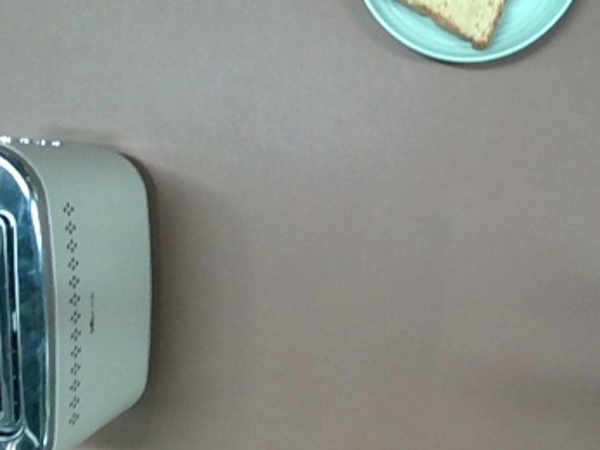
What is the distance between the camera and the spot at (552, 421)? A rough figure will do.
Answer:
about 58 cm
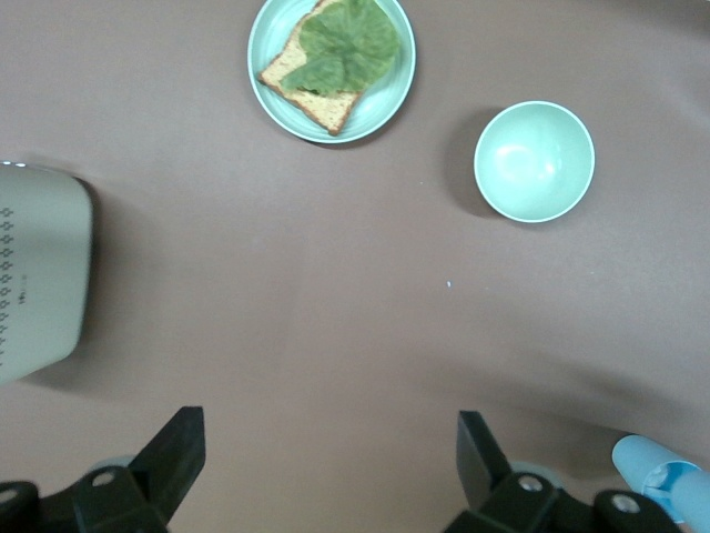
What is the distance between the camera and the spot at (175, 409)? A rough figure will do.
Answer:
about 59 cm
